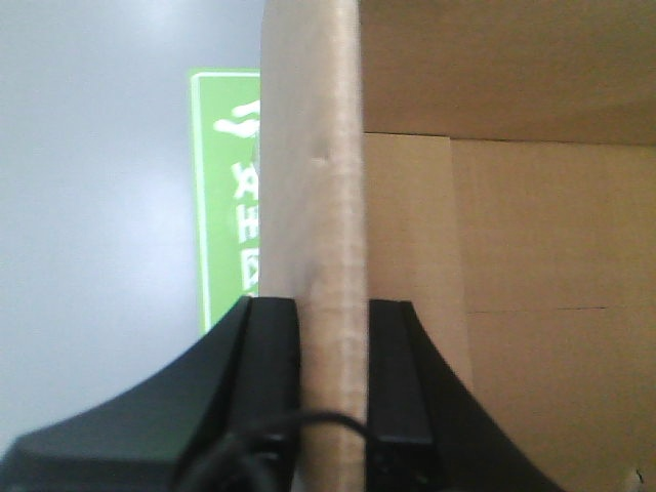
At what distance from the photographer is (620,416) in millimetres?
355

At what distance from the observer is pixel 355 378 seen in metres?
0.083

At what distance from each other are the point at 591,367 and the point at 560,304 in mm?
49

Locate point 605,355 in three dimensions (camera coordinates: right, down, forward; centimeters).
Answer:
(20.9, 9.5, 36.5)

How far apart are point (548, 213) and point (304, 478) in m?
0.332

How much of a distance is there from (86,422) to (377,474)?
0.043 m

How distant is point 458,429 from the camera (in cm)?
7.4

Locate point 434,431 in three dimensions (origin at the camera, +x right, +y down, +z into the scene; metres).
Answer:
(0.017, 0.030, 0.073)

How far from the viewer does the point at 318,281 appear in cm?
9.4

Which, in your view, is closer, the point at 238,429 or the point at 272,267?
the point at 238,429

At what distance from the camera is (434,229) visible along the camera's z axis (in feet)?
1.171

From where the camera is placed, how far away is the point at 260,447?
78mm

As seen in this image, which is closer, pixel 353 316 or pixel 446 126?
pixel 353 316

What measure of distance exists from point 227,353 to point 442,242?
28.9 cm

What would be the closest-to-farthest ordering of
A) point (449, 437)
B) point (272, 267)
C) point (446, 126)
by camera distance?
point (449, 437) → point (272, 267) → point (446, 126)

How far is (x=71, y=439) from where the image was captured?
60mm

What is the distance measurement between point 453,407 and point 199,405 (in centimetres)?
3.9

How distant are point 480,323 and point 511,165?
0.119 m

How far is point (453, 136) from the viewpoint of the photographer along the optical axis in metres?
0.360

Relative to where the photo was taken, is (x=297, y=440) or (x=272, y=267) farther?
(x=272, y=267)

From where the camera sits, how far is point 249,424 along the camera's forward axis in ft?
0.249

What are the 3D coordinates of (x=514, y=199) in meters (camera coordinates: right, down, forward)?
(0.145, -0.018, 0.368)

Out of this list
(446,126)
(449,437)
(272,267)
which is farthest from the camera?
(446,126)
